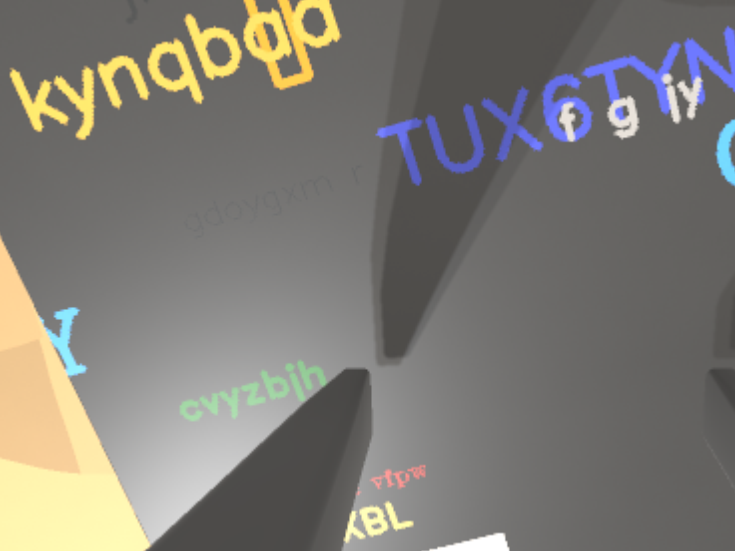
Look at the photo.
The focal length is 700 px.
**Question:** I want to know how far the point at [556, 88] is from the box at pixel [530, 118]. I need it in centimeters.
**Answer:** 0.8 centimetres

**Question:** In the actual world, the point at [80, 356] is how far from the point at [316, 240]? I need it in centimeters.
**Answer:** 5.9 centimetres

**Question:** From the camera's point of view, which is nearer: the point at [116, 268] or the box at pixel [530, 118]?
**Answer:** The box at pixel [530, 118]

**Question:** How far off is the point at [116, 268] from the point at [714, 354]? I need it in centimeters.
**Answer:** 12.9 centimetres

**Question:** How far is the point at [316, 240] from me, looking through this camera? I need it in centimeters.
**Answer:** 14.9 centimetres

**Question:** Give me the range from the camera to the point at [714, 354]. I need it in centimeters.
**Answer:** 14.6 centimetres

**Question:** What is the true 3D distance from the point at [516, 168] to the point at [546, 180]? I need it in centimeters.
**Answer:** 0.7 centimetres

